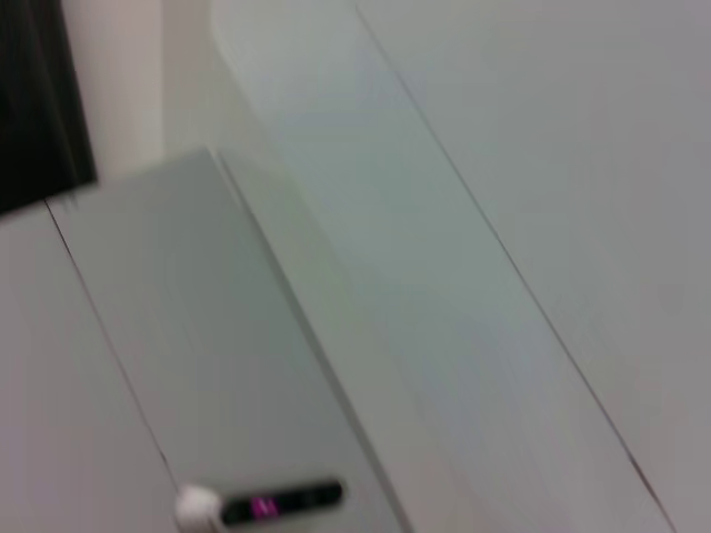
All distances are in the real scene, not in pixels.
What's the length of the vector from the point at (x=341, y=18) to the point at (x=448, y=305)?
The distance is about 33.9cm.
What's the length of the vector from the point at (x=357, y=156) to the point at (x=414, y=119)?
The distance is about 14.4cm.
What's the length of the vector from the point at (x=243, y=51) to the point at (x=143, y=211)?
The distance is about 39.5cm.
